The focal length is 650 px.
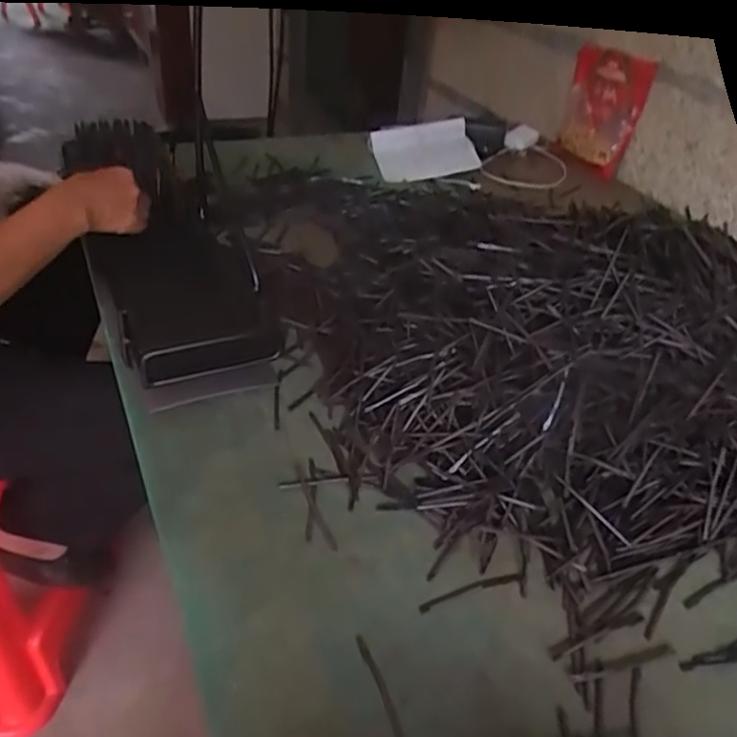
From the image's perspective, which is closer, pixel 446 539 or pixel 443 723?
pixel 443 723

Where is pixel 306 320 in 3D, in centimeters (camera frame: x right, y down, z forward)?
(-7.9, -6.1, 82.3)

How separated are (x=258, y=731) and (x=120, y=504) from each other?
615 mm

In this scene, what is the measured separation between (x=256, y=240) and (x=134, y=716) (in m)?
0.776

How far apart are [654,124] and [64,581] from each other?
127.8 cm

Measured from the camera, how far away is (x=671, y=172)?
1182 mm

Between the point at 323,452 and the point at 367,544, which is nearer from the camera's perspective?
the point at 367,544

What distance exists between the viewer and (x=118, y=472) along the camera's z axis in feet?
2.987

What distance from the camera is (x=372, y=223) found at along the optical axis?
3.653 feet

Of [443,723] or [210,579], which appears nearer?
[443,723]

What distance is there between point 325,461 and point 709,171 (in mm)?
921

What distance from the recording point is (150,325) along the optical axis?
1.131 meters

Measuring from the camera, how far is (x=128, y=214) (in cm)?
80.1

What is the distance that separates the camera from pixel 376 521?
0.610 meters

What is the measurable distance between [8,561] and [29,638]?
120 mm

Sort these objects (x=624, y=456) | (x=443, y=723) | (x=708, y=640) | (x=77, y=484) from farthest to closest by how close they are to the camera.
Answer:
(x=77, y=484) > (x=624, y=456) > (x=708, y=640) > (x=443, y=723)

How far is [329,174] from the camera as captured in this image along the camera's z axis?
3.637ft

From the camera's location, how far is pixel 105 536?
3.417 feet

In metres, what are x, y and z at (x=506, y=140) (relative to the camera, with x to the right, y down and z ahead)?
(0.282, -0.466, 1.321)

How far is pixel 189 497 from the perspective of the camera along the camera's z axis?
0.613 metres

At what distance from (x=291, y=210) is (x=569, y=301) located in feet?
1.702

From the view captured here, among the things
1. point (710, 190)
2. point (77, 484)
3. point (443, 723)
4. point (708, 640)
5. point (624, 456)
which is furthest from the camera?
point (710, 190)

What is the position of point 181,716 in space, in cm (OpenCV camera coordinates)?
(-29.4, 54.8, 101.7)
